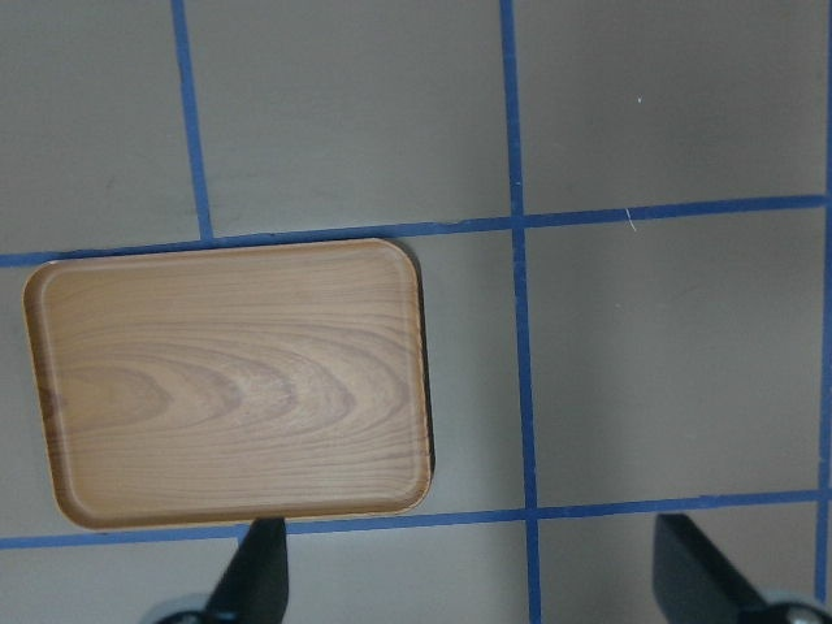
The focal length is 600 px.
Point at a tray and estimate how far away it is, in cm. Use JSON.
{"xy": [221, 384], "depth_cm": 48.3}
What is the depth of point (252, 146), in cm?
45.8
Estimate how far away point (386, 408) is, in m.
0.48
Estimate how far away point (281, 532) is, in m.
0.14
